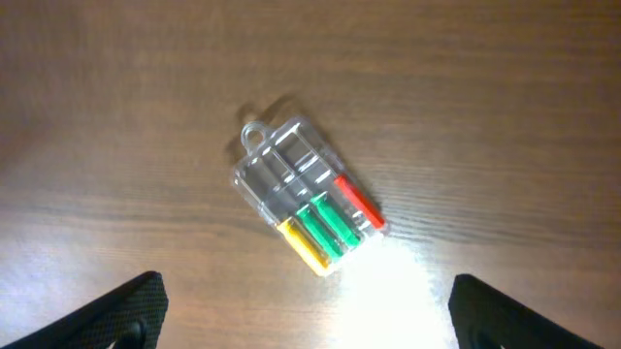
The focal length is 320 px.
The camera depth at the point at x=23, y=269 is 0.276 m.
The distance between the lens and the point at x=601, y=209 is 0.256 m.
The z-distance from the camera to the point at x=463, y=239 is 0.265 m.
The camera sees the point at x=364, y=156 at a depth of 0.245 m.
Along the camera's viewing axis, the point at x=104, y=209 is 0.259 m out.
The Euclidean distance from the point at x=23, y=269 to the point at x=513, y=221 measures 0.426 m.
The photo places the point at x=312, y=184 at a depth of 0.245 m.
